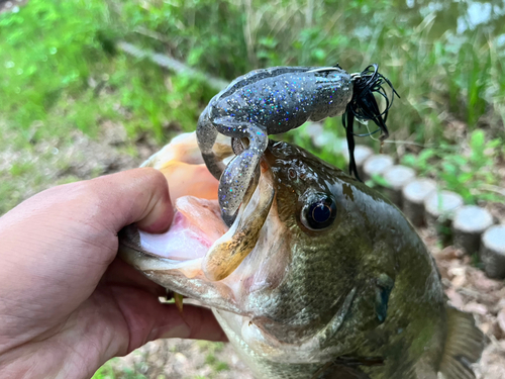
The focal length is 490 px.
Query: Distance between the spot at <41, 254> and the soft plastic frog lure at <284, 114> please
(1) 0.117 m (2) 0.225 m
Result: 1
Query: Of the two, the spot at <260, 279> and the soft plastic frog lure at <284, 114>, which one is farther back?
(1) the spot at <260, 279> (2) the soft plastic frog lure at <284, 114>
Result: 1
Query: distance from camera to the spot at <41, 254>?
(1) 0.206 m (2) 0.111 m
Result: 1
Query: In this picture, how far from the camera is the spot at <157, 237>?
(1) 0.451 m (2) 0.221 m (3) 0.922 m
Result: 2
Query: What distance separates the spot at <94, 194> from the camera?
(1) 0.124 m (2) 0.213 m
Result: 2
